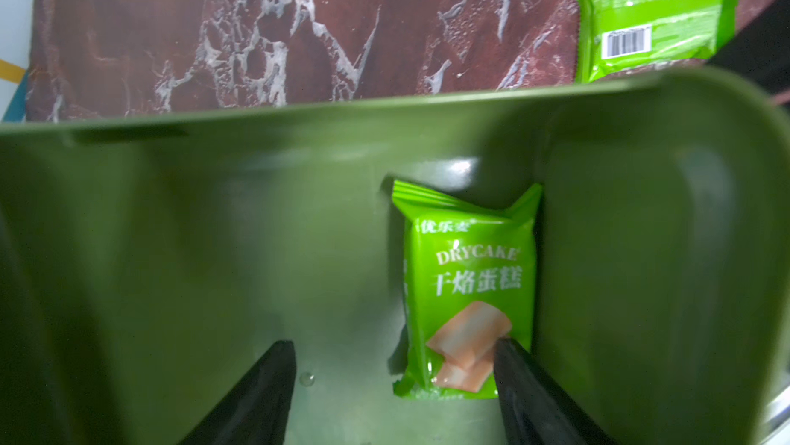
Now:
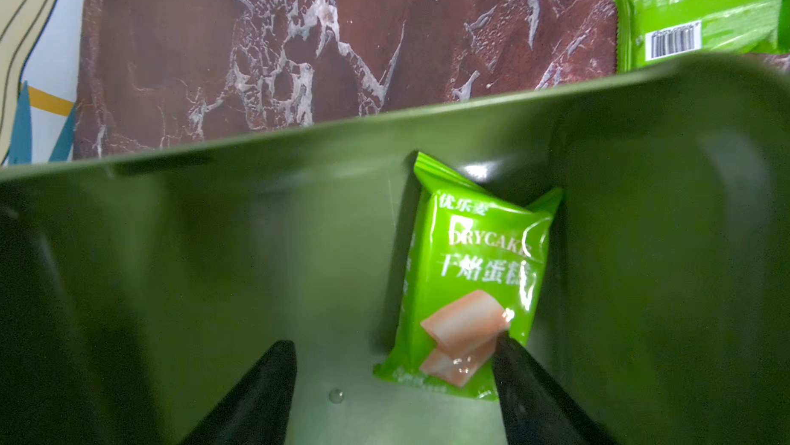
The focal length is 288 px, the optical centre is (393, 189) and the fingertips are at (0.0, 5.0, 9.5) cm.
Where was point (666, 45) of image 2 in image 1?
[620, 45]
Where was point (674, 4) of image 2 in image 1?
[629, 6]
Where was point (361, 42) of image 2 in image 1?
[336, 24]
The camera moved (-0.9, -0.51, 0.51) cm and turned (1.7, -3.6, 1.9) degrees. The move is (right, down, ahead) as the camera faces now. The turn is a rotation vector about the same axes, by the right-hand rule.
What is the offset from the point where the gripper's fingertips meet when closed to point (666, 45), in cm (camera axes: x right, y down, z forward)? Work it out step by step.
Match in image 1: (620, 45)
Lens distortion: small
With the camera's turn undone = (620, 45) rotated by (-1.7, 3.6, -1.9) degrees = (642, 40)
Shift in x = 642 - 666 = -24 px
Pixels from centre = 642 - 393 = 249 px
Depth = (focal length * move right - pixels from centre * move ahead) / shift = (288 * (-0.9) - 249 * 0.51) / (-24) = (-259.2 - 126.99) / (-24) = -386.19 / (-24) = 16.1 cm
Right of the camera: about 15.3 cm
Down from the camera: about -7.6 cm
From the fingertips = (right, down, depth) - fingertips = (15.3, -7.6, 16.1) - (0.0, 5.0, 9.5) = (15.3, -12.6, 6.6) cm
Between the fingers? no
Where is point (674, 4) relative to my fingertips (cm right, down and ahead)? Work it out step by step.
Match in image 1: (629, 6)
Lens distortion: small
With the camera's turn undone = (629, 6) rotated by (-1.7, 3.6, -1.9) degrees = (649, 0)
Shift in x = 649 - 674 = -25 px
Pixels from centre = 649 - 393 = 256 px
Depth = (focal length * move right - pixels from centre * move ahead) / shift = (288 * (-0.9) - 256 * 0.51) / (-25) = (-259.2 - 130.56) / (-25) = -389.76 / (-25) = 15.6 cm
Right of the camera: about 15.3 cm
Down from the camera: about -9.4 cm
From the fingertips = (right, down, depth) - fingertips = (15.3, -9.4, 15.6) - (0.0, 5.0, 9.5) = (15.3, -14.4, 6.1) cm
Between the fingers? no
